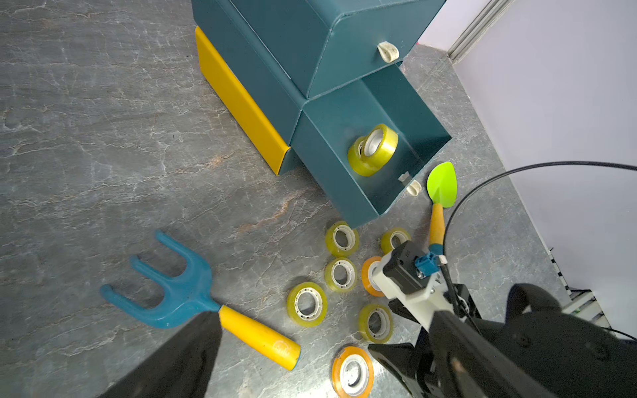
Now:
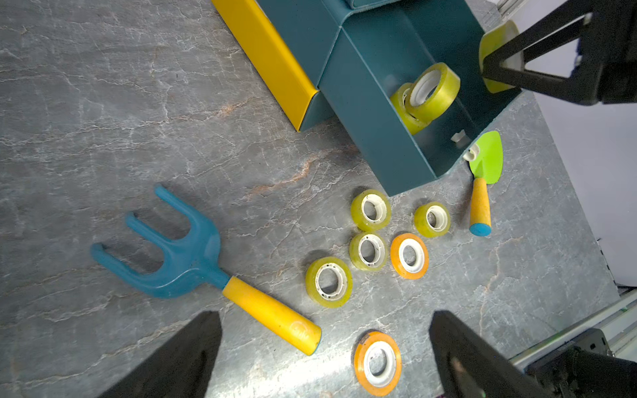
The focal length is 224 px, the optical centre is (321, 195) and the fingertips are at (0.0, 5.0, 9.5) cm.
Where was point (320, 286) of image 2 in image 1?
[299, 308]
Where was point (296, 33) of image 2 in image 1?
[270, 107]
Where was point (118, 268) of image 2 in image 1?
[125, 304]
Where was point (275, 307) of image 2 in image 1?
[259, 329]
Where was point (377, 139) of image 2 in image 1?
[336, 186]
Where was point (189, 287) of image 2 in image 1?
[185, 317]
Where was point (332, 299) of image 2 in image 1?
[309, 319]
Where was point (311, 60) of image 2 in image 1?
[282, 127]
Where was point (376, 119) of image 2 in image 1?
[333, 172]
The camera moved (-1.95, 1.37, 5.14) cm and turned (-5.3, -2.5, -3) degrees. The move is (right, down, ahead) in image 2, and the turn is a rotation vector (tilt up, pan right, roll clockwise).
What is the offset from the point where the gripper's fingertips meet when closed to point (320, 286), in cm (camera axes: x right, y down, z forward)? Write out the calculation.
In image 1: (299, 308)
Lens distortion: small, but non-square pixels can throw off triangulation
Depth by eye ≈ 24.8 cm
Right of the camera ≈ -0.1 cm
Down from the camera ≈ 9.4 cm
Offset = (right, down, depth) - fingertips = (-0.1, 9.4, 24.8) - (0.0, 5.0, 9.5) = (-0.1, 4.4, 15.3) cm
Between the fingers? no
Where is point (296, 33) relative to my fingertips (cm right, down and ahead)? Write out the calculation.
In image 1: (270, 107)
Lens distortion: small
With the camera's turn undone = (270, 107) rotated by (5.3, 2.5, 3) degrees = (284, 81)
Parallax in y = 81 - 33 = 48 px
Pixels from centre = 81 - 195 = -114 px
Depth = (focal length × move down - pixels from centre × move ahead) / parallax = (224 × 1.37 - (-114) × 5.14) / 48 = (306.88 - (-585.96)) / 48 = 892.84 / 48 = 18.6 cm
Right of the camera ≈ -2.1 cm
Down from the camera ≈ -12.7 cm
Offset = (right, down, depth) - fingertips = (-2.1, -12.7, 18.6) - (0.0, 5.0, 9.5) = (-2.1, -17.7, 9.1) cm
Between the fingers? no
